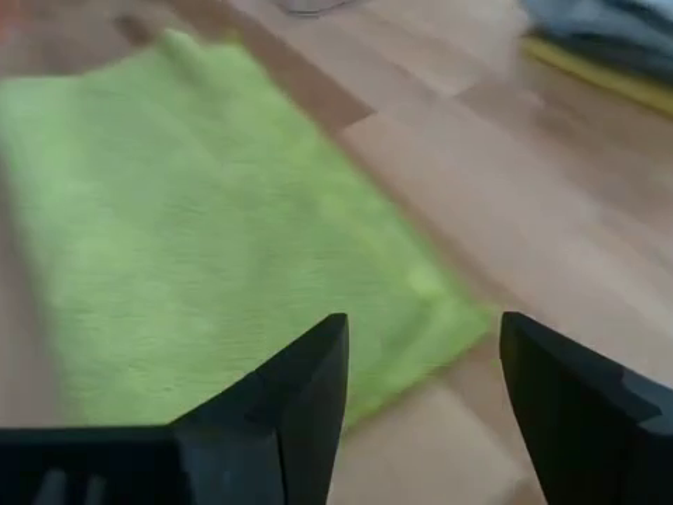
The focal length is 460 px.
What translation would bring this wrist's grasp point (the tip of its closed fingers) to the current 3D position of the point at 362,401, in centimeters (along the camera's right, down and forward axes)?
(-1.2, 3.9, 7.0)

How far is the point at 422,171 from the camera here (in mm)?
248

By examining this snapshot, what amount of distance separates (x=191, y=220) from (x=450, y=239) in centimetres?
13.2

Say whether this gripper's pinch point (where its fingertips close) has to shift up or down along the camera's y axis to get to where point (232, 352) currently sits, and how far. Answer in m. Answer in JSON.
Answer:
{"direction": "down", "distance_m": 0.023}

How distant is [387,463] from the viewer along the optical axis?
0.163 metres

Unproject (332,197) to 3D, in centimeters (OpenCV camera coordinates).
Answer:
(-0.1, -2.9, 24.3)

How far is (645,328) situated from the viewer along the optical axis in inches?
7.13

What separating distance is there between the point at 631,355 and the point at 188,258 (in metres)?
0.204

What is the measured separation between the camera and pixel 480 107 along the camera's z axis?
27.7 centimetres

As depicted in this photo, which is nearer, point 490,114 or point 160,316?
point 160,316

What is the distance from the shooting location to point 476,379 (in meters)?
0.177

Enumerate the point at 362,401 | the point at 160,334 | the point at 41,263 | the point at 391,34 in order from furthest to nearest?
1. the point at 391,34
2. the point at 41,263
3. the point at 160,334
4. the point at 362,401

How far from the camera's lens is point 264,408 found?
63 millimetres

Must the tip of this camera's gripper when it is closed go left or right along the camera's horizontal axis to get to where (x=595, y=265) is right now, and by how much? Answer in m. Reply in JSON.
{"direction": "right", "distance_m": 0.099}

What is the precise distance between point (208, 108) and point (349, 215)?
0.129 metres

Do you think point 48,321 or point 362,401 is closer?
point 362,401

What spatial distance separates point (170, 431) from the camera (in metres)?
0.037

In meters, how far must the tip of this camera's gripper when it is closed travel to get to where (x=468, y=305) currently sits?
0.097

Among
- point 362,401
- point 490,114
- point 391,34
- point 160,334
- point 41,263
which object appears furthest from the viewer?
point 391,34

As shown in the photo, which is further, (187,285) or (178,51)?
(178,51)

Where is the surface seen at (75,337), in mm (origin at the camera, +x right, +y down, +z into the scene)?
(-112, 37, 208)

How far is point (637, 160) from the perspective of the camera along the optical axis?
0.784 ft

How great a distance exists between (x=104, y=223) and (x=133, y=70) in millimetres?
140

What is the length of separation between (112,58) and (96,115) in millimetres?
66

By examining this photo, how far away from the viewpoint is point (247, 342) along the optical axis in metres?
0.198

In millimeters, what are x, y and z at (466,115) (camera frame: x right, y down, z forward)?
(80, -84, 273)

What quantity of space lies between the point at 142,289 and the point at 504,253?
0.558 ft
